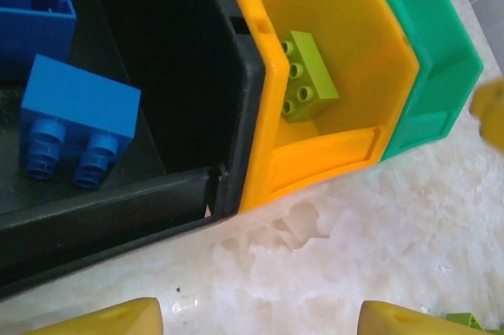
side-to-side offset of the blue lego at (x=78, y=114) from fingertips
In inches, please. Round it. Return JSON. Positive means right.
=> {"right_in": -2}
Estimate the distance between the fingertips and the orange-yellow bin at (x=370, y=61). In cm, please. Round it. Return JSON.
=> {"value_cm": 17}
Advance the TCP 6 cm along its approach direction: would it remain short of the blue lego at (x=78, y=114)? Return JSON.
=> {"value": false}
